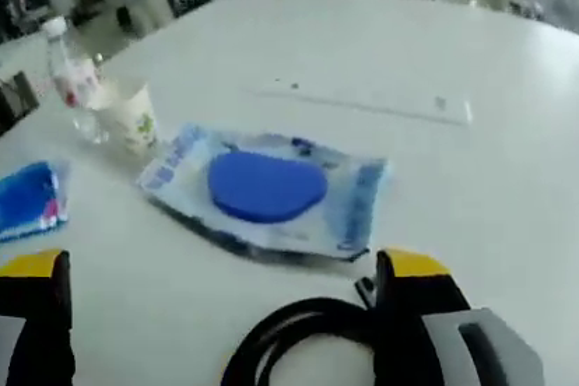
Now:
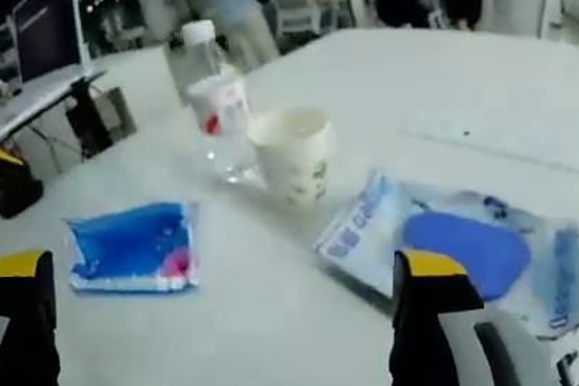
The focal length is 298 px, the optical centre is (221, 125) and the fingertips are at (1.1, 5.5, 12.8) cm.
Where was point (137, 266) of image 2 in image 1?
[29, 215]
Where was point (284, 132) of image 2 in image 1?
[116, 97]
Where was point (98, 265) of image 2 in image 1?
[3, 220]
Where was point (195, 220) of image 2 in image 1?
[65, 174]
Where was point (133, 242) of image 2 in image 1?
[25, 198]
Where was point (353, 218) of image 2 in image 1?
[167, 159]
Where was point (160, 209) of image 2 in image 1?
[36, 167]
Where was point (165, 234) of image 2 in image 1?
[44, 187]
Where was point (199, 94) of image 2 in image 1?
[60, 75]
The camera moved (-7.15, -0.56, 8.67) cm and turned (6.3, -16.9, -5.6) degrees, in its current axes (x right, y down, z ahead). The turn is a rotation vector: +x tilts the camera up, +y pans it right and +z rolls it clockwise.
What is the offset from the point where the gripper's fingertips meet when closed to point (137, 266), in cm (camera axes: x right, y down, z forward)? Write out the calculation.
Match in image 1: (29, 215)
Lens distortion: large, but it has little effect on this depth
With the camera's turn undone = (29, 215) rotated by (-6.3, 16.9, 5.6) degrees = (124, 224)
Parallax in y = 224 − 266 = -42 px
Pixels from centre = 224 − 125 = 99 px
Depth = (focal length × move down − pixels from centre × move ahead) ÷ parallax = (298 × (-0.56) − 99 × 8.67) ÷ (-42) = (-166.88 − 858.33) ÷ (-42) = -1025.21 ÷ (-42) = 24.4 cm
Right of the camera ≈ -7.6 cm
Down from the camera ≈ 13.0 cm
From the fingertips = (right, down, depth) − fingertips = (-7.6, 13.0, 24.4) − (1.1, 5.5, 12.8) = (-8.7, 7.5, 11.6) cm
Between the fingers? no
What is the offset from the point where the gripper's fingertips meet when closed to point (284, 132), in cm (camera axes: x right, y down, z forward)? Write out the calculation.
Match in image 1: (116, 97)
Lens distortion: too large to triangulate
Estimated depth ≈ 26.9 cm
Right of the camera = (x − centre x) × depth ÷ focal length = (284 − 221) × 26.9 ÷ 298 = 5.7 cm
Down from the camera = (y − centre y) × depth ÷ focal length = (132 − 125) × 26.9 ÷ 298 = 0.6 cm
From the fingertips = (right, down, depth) − fingertips = (5.7, 0.6, 26.9) − (1.1, 5.5, 12.8) = (4.6, -4.9, 14.1) cm
Between the fingers? no
